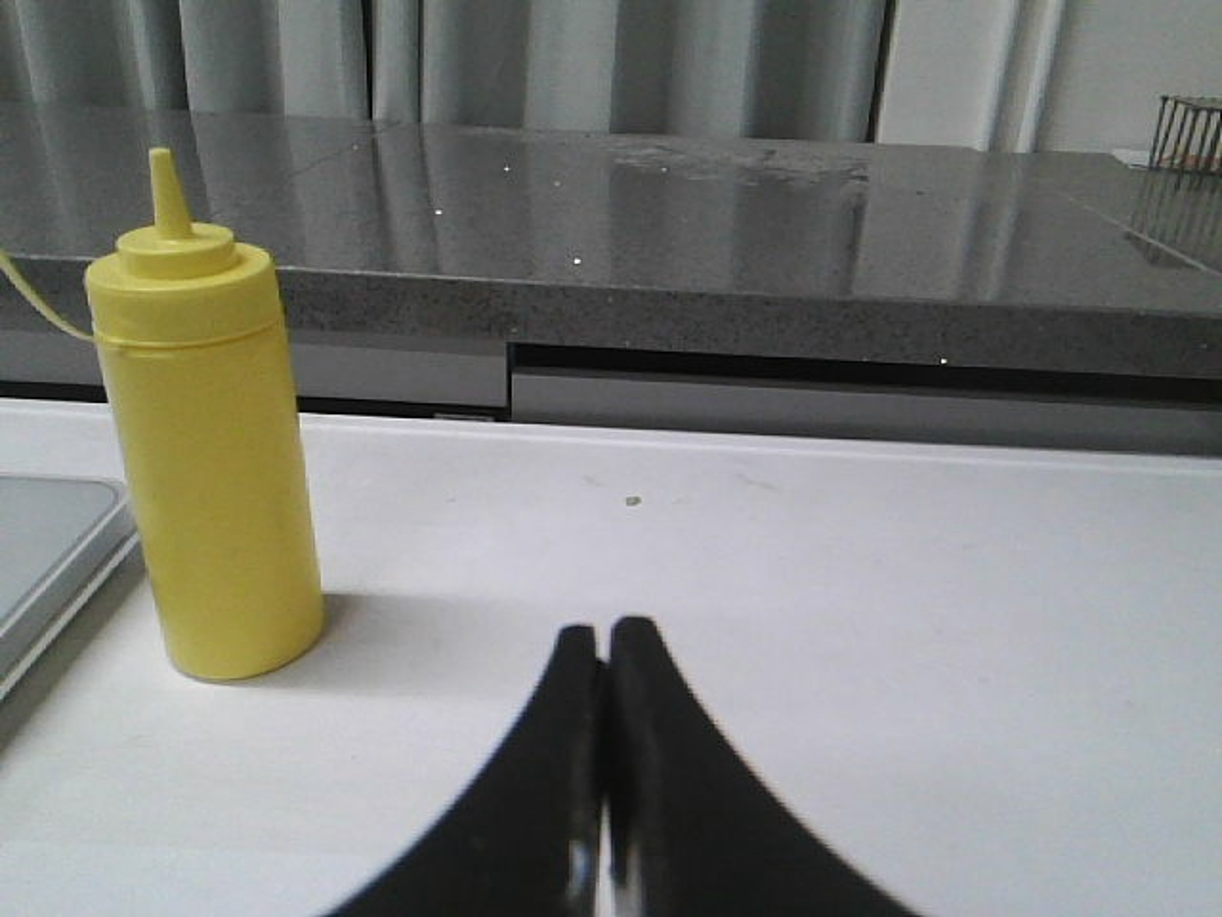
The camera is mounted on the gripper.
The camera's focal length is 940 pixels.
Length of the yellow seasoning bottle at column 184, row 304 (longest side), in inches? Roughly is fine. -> 8 in
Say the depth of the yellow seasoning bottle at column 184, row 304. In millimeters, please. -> 306 mm
